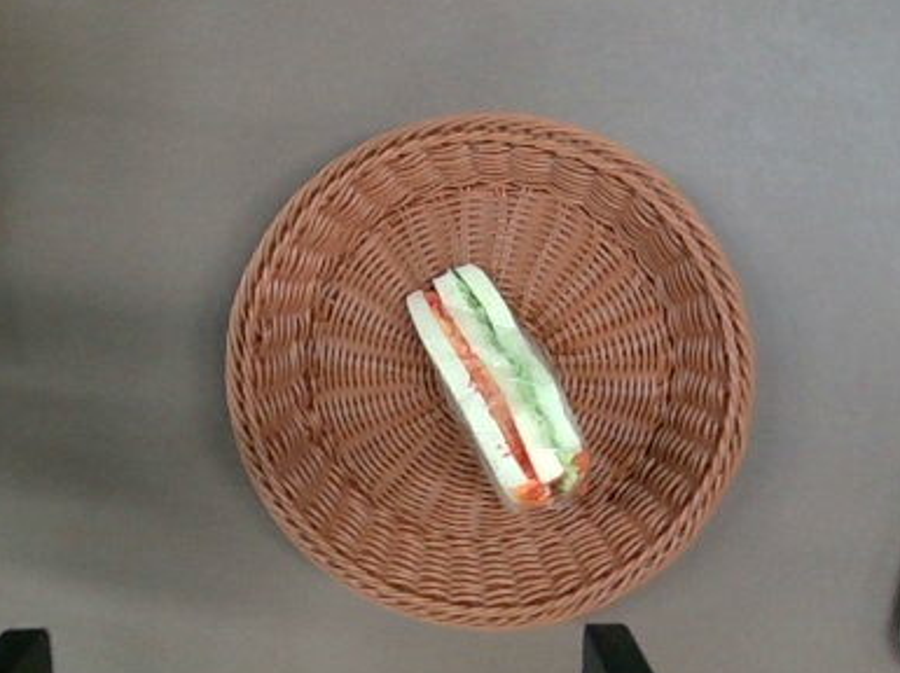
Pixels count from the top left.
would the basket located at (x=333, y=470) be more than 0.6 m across no
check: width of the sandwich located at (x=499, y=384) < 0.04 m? no
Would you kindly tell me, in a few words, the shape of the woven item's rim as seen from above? Round, like a circle
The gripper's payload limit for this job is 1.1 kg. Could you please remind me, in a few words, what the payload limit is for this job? 1.1 kg
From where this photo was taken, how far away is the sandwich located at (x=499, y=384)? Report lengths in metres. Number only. 0.468
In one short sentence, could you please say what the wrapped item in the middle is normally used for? It is normally eaten as a meal or snack.
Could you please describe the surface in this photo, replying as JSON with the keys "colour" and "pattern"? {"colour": "grey", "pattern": "plain"}
